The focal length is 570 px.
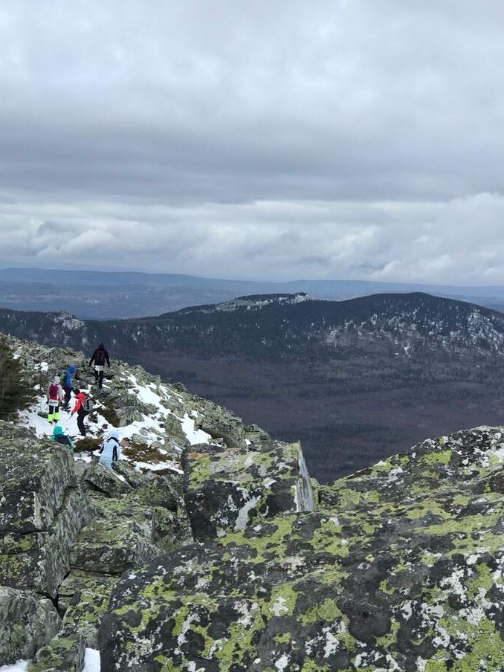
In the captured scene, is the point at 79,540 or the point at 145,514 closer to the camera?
the point at 79,540

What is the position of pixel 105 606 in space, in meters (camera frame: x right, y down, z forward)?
(-2.92, 5.40, 11.11)

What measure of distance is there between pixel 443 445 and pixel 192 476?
5037mm

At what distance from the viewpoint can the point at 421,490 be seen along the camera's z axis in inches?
379

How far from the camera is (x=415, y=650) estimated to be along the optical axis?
5846 millimetres

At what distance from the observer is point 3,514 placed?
41.3 ft

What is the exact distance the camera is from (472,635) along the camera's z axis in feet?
19.0

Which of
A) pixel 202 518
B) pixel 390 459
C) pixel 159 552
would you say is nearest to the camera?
pixel 202 518

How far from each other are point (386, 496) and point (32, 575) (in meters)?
8.04

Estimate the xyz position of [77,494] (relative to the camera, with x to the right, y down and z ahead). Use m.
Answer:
(-4.77, 4.36, 15.32)

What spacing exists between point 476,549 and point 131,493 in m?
20.0

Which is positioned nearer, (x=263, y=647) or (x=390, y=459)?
(x=263, y=647)

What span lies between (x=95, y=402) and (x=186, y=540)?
3648cm

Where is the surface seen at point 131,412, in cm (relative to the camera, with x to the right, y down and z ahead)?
(-1085, 699, 5078)

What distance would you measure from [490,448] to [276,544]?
5.42 m

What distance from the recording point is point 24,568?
40.2 ft

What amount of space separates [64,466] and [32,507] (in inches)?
77.9

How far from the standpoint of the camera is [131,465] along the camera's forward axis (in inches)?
1446

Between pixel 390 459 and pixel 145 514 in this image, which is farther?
pixel 145 514

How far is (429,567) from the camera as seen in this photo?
250 inches

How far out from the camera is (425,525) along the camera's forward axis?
7.33 metres

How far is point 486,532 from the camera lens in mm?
6651

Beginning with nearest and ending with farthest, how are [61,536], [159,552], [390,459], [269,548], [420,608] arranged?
[420,608] < [269,548] < [390,459] < [61,536] < [159,552]
